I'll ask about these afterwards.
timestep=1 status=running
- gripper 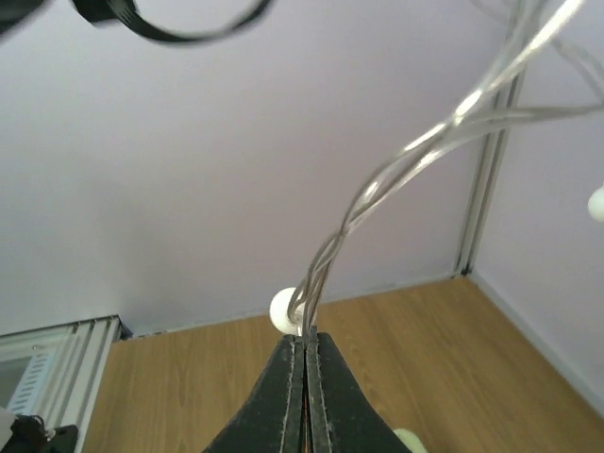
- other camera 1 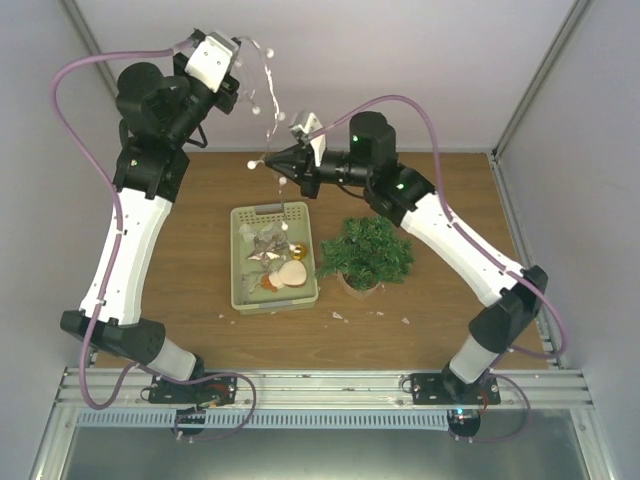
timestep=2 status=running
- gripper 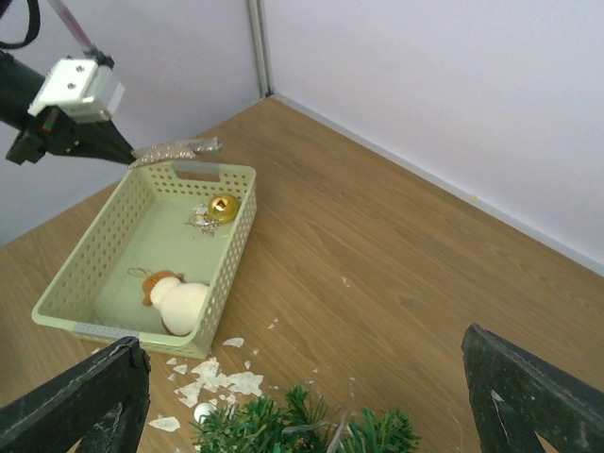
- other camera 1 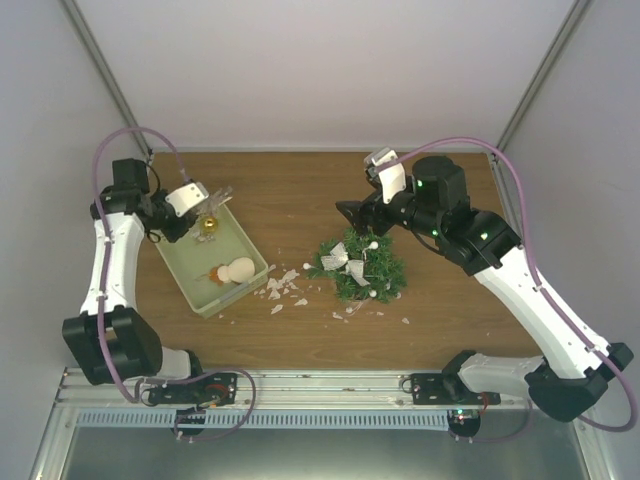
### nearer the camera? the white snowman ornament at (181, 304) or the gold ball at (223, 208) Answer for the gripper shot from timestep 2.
white snowman ornament

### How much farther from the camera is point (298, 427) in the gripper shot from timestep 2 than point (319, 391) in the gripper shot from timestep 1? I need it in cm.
20.4

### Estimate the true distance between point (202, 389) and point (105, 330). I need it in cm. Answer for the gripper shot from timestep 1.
24.3

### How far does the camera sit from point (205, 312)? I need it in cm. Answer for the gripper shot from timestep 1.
74.2

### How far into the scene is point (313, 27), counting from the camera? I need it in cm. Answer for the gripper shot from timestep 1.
50.9

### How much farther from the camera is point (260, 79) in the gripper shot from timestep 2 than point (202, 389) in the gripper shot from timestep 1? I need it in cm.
31.4

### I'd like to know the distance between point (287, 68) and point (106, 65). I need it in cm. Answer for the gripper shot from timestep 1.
24.0

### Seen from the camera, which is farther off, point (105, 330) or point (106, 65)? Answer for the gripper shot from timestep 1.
point (105, 330)

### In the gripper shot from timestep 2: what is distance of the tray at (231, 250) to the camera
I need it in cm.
50.5

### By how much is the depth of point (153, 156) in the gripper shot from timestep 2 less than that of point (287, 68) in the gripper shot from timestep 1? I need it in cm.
14.0

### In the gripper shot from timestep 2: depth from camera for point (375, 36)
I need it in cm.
60.8

